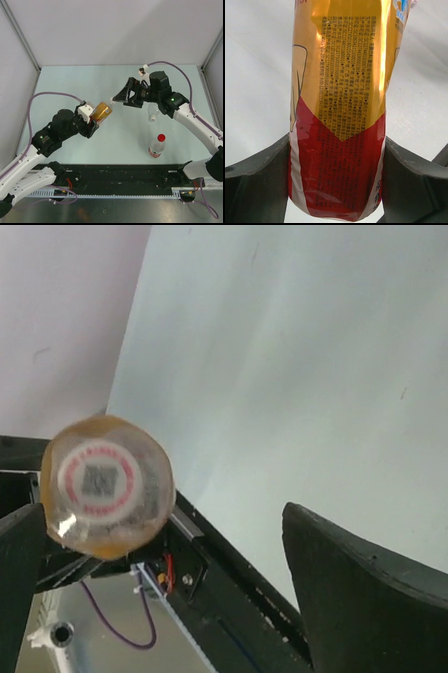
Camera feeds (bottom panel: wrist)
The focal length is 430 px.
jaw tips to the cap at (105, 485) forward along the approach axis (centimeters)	2.9
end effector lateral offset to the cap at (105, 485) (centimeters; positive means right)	-2.5
